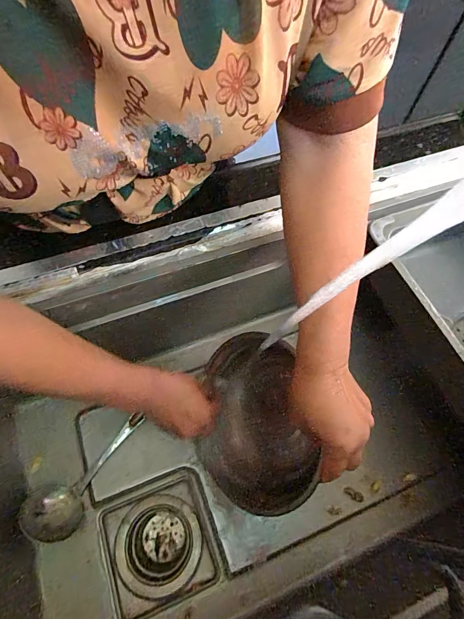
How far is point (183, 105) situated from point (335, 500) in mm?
483

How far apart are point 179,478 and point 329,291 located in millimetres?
367

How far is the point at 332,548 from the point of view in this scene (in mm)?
418

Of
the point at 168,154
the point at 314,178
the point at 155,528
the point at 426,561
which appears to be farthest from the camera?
the point at 155,528

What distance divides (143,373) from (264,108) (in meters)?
0.268

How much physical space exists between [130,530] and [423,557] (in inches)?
13.80

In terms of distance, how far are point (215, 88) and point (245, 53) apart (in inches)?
0.91

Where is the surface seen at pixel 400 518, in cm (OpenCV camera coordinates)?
(20.5, 25.3, 40.3)

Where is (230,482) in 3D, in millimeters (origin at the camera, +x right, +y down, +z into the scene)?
(-2, 219, 420)

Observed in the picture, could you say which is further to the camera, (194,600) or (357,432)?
(194,600)

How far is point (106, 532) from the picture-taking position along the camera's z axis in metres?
0.425

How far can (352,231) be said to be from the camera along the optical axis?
269 millimetres

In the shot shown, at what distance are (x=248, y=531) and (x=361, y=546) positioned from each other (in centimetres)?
14.0

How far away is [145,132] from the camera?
7.96 inches

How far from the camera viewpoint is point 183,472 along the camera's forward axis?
45.4cm

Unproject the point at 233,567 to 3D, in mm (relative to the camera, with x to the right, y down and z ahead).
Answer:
(1, 314, 405)

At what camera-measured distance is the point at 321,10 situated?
0.618 feet

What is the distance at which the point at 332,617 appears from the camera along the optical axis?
1.225 ft

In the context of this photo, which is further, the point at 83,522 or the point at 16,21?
the point at 83,522

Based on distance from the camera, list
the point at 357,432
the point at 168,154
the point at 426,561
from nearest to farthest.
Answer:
the point at 168,154 < the point at 357,432 < the point at 426,561

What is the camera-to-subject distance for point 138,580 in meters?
0.407

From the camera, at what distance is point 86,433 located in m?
0.451

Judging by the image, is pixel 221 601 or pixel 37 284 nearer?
pixel 37 284
